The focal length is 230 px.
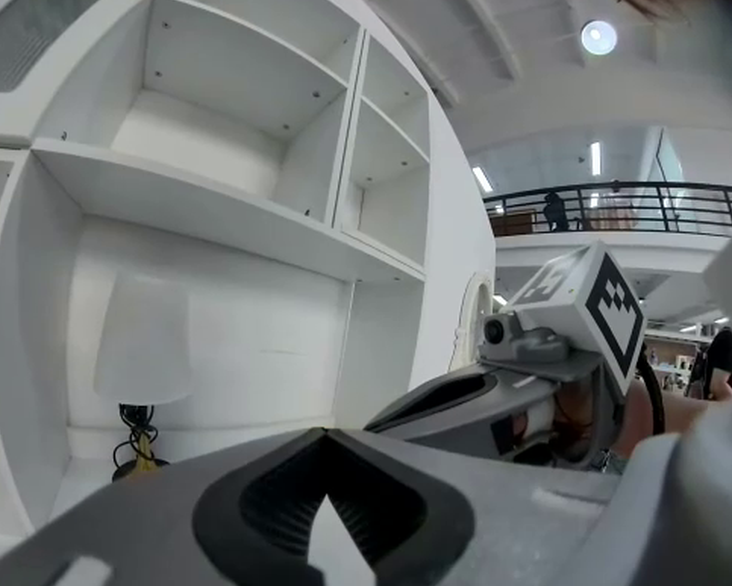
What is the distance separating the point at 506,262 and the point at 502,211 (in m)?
1.328

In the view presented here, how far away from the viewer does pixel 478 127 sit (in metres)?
4.069

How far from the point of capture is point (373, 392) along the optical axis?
1.891 feet

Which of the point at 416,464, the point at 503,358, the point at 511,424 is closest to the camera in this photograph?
the point at 416,464

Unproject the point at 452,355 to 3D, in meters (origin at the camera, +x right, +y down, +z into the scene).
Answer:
(0.514, 0.354, 1.306)

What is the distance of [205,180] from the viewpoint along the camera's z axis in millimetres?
207

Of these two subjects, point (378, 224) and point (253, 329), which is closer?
point (253, 329)

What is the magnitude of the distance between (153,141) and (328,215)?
1.369 ft

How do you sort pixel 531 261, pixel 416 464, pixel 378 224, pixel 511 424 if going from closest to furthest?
pixel 416 464, pixel 511 424, pixel 378 224, pixel 531 261

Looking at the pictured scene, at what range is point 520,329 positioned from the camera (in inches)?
5.61

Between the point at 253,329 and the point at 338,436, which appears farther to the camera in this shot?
the point at 253,329

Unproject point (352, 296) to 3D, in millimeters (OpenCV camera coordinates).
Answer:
(-40, 9, 691)

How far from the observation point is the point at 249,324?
0.473m

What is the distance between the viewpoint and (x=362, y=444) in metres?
0.086

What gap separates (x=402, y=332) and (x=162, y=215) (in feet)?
1.798

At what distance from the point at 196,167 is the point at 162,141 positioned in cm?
9.5

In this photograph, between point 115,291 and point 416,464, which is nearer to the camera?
point 416,464

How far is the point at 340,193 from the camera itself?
356 millimetres

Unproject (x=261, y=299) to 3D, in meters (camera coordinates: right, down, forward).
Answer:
(-0.243, 0.011, 0.496)

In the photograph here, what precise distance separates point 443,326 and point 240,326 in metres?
1.002

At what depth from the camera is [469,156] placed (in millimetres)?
4464

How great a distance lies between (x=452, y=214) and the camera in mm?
1283

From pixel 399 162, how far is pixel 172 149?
21.48 inches
